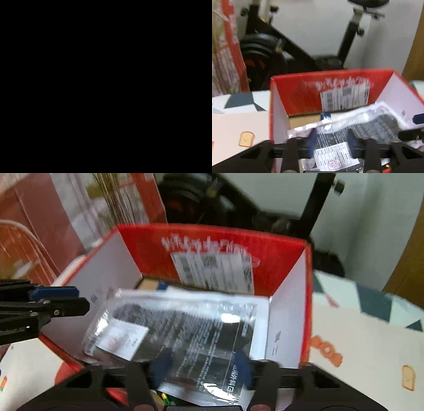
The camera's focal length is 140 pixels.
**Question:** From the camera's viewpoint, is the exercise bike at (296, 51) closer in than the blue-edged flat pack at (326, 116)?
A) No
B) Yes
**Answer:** A) No

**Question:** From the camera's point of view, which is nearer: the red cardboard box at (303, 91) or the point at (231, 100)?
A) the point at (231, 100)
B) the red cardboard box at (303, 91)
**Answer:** B) the red cardboard box at (303, 91)

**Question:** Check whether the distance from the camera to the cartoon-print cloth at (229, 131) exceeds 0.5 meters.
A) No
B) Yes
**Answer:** A) No

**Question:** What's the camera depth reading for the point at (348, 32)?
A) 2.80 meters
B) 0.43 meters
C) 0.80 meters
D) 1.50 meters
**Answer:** C) 0.80 meters

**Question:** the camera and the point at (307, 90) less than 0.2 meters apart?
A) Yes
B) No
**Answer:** B) No

